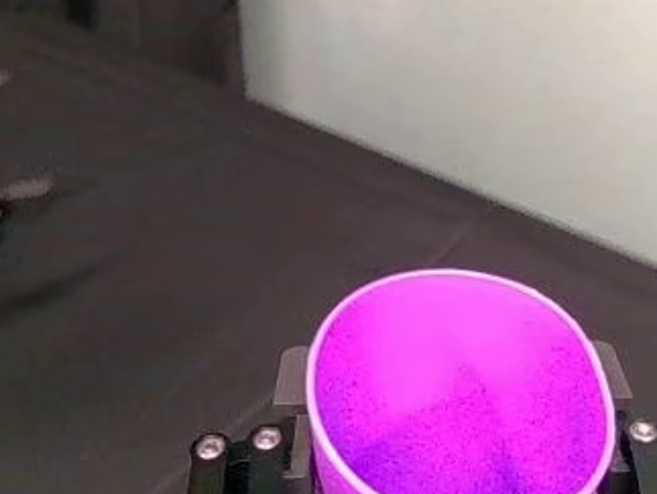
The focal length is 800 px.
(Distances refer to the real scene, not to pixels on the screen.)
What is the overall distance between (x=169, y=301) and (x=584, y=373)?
323 mm

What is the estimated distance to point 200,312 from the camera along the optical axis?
449 mm

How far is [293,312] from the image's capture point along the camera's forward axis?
1.472ft

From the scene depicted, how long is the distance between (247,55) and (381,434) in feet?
3.117

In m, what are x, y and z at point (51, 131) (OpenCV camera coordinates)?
(-0.209, -0.089, 0.621)

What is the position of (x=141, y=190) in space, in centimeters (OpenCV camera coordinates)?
(-12.5, -3.9, 55.2)

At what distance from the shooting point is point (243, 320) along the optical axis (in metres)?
0.442

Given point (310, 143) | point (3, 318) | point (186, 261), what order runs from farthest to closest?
point (310, 143), point (186, 261), point (3, 318)

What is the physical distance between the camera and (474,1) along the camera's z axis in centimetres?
79.0

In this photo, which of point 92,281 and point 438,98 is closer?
point 92,281

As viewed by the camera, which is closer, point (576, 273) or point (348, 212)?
point (576, 273)

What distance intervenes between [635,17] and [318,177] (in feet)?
1.114

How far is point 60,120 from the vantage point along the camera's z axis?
63.4 centimetres

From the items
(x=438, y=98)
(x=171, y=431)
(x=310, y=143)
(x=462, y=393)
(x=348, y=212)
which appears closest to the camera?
(x=462, y=393)

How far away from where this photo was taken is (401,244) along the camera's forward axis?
499 millimetres

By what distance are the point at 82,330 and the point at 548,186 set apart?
54.2 cm

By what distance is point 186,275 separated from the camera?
18.70 inches

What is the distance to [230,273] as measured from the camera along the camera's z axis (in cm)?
47.7

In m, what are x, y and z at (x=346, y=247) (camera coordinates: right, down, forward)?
(0.012, 0.000, 0.497)

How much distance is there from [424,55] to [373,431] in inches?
28.66

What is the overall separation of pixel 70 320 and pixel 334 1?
1.974ft

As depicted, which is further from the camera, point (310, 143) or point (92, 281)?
point (310, 143)

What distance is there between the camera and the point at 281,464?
0.159 metres
